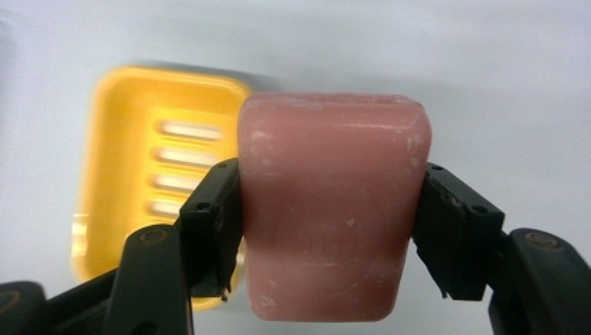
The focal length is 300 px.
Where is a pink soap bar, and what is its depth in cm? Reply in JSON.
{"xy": [333, 148], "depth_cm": 7.0}
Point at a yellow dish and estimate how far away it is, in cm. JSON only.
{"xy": [165, 119], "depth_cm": 19.2}
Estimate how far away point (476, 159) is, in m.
0.196
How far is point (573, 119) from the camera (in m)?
0.193
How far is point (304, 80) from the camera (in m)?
0.199
